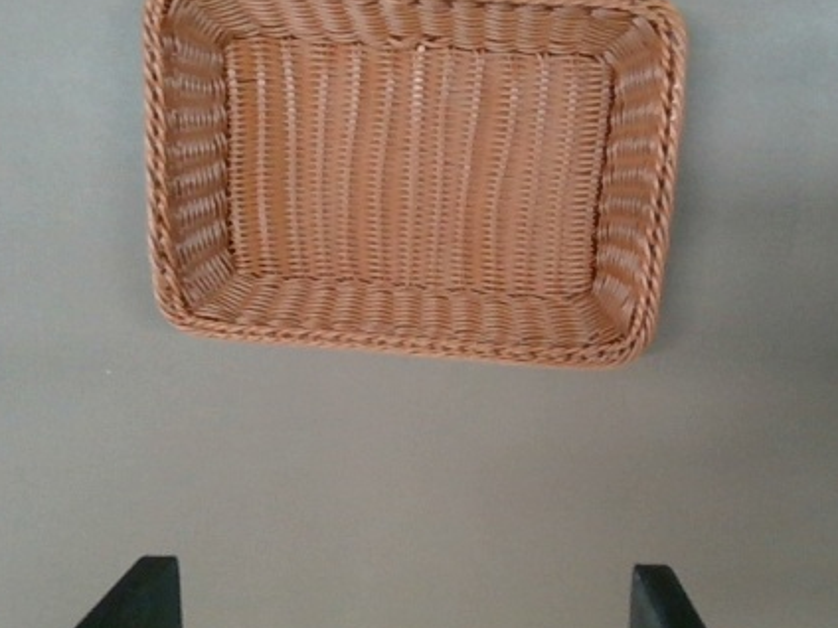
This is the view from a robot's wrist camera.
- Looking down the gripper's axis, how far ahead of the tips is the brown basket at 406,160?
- 0.406 meters.
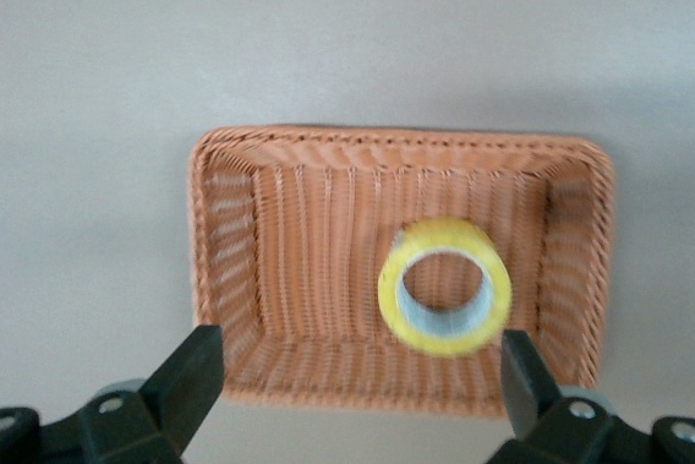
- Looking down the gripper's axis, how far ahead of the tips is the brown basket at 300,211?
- 0.282 meters.
